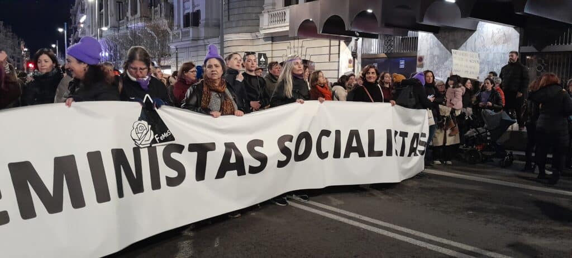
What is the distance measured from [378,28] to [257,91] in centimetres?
1023

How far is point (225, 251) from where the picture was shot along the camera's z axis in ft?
13.7

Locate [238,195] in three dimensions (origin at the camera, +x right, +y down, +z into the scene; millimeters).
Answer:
(-516, 721, 4992)

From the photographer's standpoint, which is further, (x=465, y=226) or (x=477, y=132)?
(x=477, y=132)

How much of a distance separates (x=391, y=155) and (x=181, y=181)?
3.33 metres

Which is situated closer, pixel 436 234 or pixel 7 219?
pixel 7 219

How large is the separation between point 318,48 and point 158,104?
1855cm

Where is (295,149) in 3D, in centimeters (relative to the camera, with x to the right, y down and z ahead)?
(11, 25, 564)

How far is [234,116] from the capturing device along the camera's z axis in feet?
16.3

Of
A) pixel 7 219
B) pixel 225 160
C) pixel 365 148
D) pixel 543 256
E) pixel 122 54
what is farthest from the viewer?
pixel 122 54

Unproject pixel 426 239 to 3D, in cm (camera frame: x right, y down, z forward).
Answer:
(138, 109, 448)

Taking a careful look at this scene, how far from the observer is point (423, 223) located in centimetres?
502

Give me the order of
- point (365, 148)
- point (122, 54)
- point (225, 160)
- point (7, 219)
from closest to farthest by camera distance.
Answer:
point (7, 219) < point (225, 160) < point (365, 148) < point (122, 54)

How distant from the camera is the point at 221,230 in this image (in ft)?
15.5

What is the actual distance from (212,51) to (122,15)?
5469 centimetres

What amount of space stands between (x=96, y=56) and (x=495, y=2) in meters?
11.8

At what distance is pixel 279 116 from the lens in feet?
18.0

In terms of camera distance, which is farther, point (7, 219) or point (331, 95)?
point (331, 95)

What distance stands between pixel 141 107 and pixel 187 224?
4.19 feet

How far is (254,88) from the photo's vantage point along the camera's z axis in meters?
6.89

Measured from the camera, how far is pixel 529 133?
843 cm

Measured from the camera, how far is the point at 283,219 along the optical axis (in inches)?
202

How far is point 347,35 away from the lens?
1822cm
